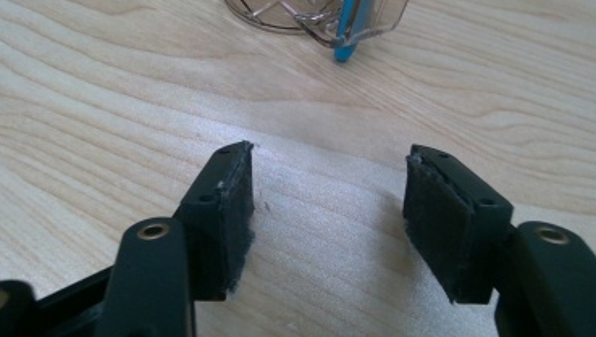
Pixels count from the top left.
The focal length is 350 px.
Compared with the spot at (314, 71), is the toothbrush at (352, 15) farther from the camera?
no
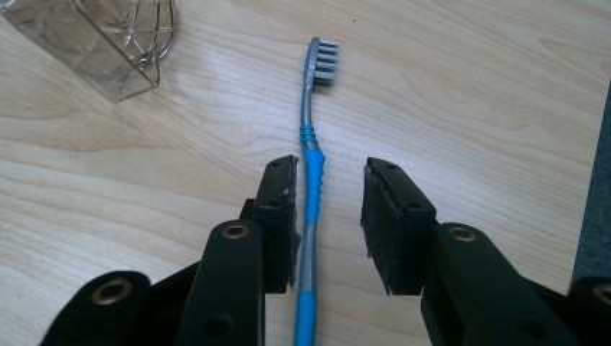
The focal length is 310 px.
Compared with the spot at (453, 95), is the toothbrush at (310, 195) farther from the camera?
no
